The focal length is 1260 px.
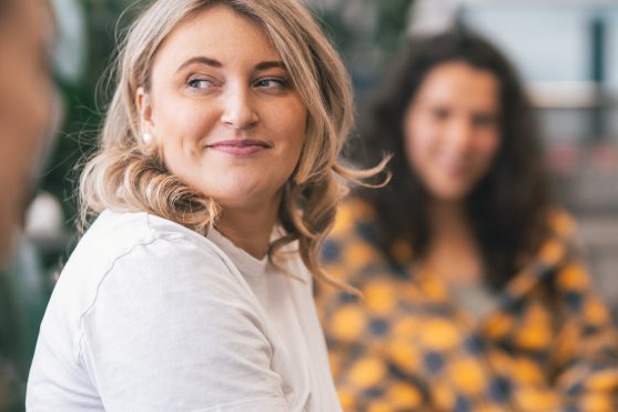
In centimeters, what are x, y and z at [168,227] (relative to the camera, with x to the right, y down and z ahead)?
(-11, 2, 97)

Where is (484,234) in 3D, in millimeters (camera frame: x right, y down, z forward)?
(300, 50, 2156)

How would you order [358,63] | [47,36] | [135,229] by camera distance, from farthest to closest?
[358,63], [135,229], [47,36]

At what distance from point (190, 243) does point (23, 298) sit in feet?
2.91

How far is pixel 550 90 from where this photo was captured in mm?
3514

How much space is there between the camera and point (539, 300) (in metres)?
2.07

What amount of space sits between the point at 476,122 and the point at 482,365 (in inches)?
17.2

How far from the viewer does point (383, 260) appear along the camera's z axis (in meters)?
2.02

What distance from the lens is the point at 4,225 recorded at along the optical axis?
2.25ft

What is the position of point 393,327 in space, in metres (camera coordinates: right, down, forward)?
(0.13, 0.18, 1.93)

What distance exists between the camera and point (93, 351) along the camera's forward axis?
928 millimetres

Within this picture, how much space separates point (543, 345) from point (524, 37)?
162 cm

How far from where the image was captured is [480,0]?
3530 mm

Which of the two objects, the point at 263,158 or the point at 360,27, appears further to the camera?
the point at 360,27

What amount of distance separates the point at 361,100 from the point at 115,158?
160 cm

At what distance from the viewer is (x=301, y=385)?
1024 mm

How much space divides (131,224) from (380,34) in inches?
123

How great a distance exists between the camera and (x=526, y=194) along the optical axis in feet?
7.09

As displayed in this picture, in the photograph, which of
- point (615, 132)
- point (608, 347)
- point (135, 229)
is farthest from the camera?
point (615, 132)

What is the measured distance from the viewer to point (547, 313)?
2057mm

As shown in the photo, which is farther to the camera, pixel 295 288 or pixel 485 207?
pixel 485 207

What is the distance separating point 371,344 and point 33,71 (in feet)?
4.25

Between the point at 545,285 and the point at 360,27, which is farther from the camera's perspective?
the point at 360,27
